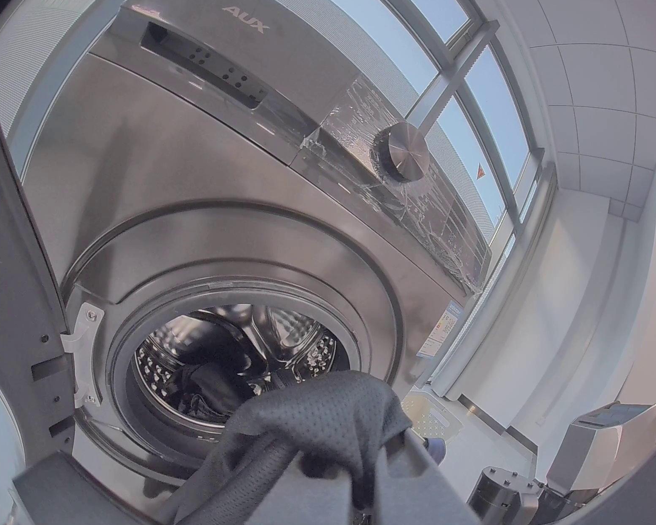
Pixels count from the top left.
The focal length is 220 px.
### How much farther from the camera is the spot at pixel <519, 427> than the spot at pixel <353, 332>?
107.9 centimetres

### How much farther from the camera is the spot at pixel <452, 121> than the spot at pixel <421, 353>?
80.1 centimetres

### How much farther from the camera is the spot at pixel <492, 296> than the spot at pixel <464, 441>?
63.7 centimetres

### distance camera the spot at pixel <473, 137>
123.8 centimetres

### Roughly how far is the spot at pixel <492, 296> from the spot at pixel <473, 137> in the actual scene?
144.5 centimetres

